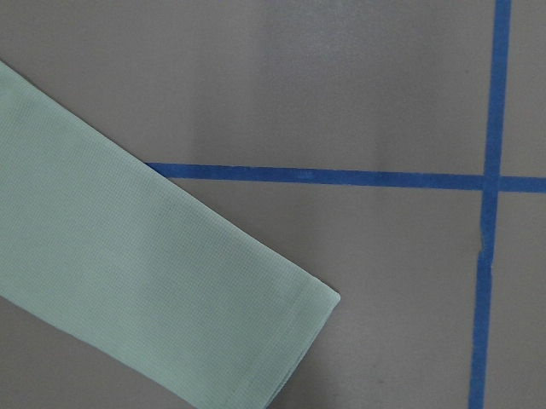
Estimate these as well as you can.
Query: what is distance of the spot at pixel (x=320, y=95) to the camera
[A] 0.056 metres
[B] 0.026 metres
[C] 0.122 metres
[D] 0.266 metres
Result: [D] 0.266 metres
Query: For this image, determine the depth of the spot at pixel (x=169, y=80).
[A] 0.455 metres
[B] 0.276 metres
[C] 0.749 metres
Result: [B] 0.276 metres
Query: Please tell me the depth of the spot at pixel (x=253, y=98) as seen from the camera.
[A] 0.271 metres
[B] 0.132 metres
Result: [A] 0.271 metres
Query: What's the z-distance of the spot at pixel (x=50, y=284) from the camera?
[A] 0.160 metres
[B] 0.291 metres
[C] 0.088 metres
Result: [B] 0.291 metres
